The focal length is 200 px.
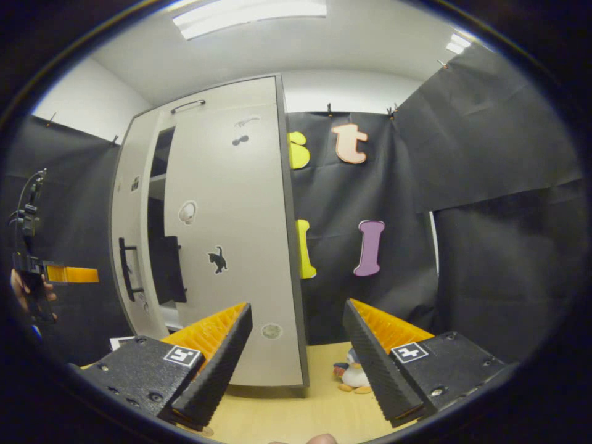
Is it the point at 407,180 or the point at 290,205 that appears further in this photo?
the point at 407,180

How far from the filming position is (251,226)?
40.3 cm

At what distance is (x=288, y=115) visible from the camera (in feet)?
3.52

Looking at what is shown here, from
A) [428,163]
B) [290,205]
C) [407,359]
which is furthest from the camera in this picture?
[428,163]

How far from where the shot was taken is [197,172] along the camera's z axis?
422mm

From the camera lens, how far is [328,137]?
1036mm

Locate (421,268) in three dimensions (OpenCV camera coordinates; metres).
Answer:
(0.694, 0.286, 0.907)

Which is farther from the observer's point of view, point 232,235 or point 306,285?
point 306,285

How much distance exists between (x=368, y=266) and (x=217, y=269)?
807 mm

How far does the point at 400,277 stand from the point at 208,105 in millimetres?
1208

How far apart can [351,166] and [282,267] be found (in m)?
0.83

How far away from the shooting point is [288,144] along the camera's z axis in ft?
1.36

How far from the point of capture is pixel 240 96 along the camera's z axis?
0.43 metres

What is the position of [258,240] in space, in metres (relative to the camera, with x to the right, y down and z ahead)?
(-0.077, 0.044, 0.400)

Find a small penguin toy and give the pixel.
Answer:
(354, 373)

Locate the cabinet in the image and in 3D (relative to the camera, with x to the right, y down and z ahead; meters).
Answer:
(205, 234), at (-0.205, 0.032, 0.412)

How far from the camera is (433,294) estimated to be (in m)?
0.84

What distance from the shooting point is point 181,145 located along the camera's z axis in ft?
1.41

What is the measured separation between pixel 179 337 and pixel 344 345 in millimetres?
978
